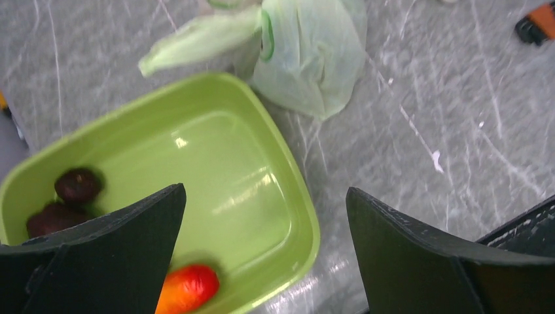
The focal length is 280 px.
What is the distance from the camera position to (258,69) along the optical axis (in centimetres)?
34.8

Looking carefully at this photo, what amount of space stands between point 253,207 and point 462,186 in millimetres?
298

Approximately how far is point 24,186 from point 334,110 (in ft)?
1.347

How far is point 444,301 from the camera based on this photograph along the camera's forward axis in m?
0.064

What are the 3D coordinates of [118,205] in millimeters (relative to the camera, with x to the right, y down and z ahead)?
(-233, 69, 413)

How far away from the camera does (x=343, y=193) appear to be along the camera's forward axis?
40.4 cm

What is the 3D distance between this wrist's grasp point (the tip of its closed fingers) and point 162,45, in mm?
199

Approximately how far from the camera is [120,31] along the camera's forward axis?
438 millimetres

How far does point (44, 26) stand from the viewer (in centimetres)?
44.4

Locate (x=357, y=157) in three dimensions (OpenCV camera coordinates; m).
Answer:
(0.116, -0.002, 0.407)

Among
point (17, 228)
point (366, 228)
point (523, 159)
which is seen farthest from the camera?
point (523, 159)

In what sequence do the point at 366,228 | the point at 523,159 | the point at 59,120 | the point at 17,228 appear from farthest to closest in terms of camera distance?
the point at 59,120, the point at 523,159, the point at 17,228, the point at 366,228

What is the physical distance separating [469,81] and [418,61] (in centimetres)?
7.9

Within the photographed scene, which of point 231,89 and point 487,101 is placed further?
point 487,101

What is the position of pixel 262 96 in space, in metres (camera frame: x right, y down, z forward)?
(-0.022, -0.091, 0.415)

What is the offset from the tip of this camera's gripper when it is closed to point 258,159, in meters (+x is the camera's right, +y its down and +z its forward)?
(-0.020, -0.017, 0.261)

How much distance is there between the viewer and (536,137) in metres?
0.398

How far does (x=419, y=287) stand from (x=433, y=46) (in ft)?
1.446

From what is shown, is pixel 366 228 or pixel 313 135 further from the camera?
pixel 313 135

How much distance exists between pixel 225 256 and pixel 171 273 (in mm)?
74

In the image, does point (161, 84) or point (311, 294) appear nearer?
point (311, 294)

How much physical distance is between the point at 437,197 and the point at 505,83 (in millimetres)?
196

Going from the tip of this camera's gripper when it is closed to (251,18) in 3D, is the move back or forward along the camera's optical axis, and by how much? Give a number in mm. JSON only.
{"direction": "forward", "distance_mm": 149}

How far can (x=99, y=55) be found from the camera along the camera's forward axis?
1.433 feet

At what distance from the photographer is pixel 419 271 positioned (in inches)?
2.92

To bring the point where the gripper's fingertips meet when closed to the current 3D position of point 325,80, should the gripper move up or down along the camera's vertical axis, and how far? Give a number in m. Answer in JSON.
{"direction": "up", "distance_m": 0.111}

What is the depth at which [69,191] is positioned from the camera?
0.373m
